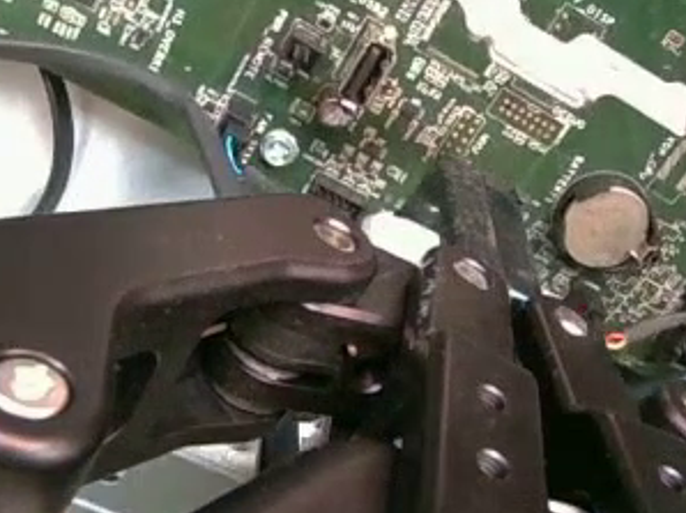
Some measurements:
[request] Which is at less depth: the spot at 484,70 or the spot at 406,500?
[reply] spot at 406,500
[request] Is the spot at 72,215 further away from the camera than the spot at 551,212?
[reply] nope
[request] depth of the spot at 648,26
(in meters) Digits only.
[reply] 0.188
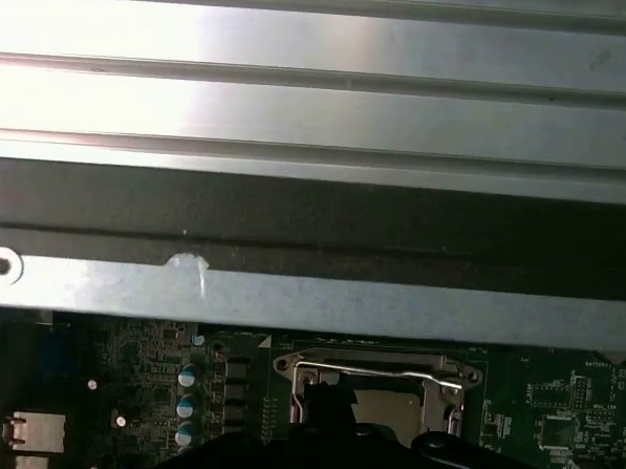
[request] depth of the spot at 335,365
(in meters) Digits only.
[reply] 0.202
